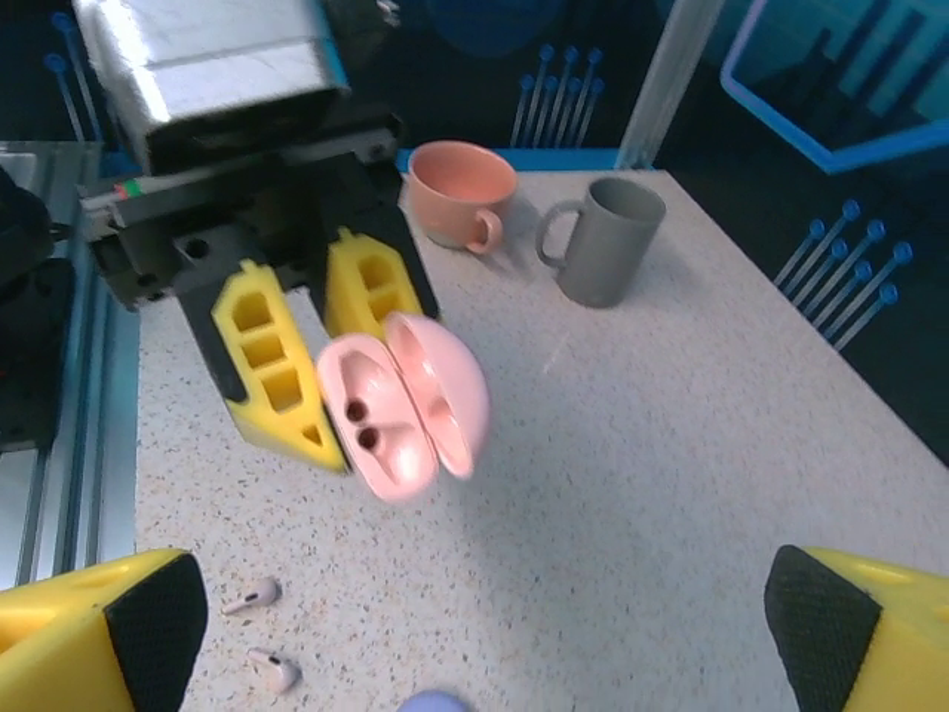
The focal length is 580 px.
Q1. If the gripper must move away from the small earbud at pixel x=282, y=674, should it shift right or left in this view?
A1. right

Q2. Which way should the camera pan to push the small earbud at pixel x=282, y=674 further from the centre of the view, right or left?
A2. right

